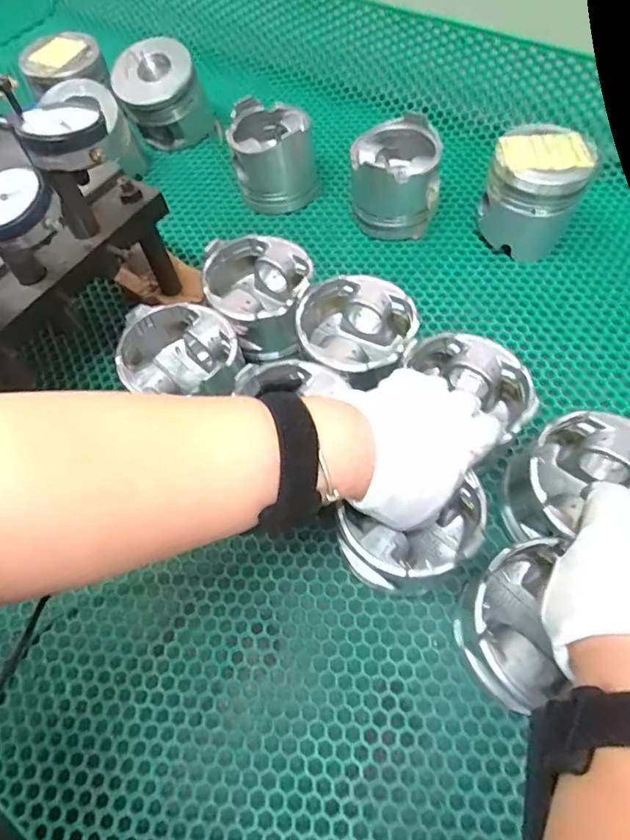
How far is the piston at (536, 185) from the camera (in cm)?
52.1
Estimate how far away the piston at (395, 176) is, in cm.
55.2
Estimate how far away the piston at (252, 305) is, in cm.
47.8
